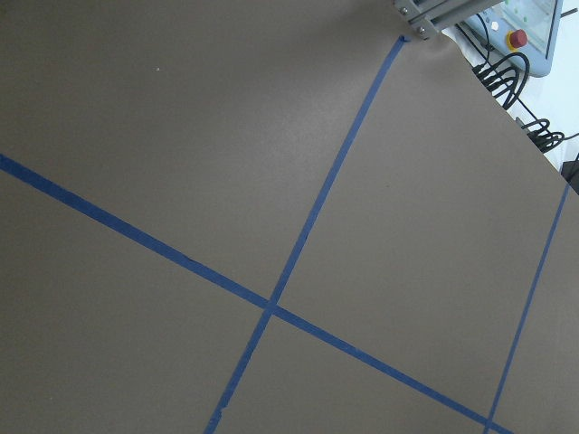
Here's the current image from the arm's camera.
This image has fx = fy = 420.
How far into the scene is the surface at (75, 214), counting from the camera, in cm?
Roughly 33.2cm.
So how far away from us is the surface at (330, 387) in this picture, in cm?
Roughly 45.3cm.
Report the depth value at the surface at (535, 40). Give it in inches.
Roughly 30.0in.
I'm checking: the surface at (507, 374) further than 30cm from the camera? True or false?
True.
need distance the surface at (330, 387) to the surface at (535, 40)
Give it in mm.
Roughly 719mm.
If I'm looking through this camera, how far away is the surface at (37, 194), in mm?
Roughly 320mm.
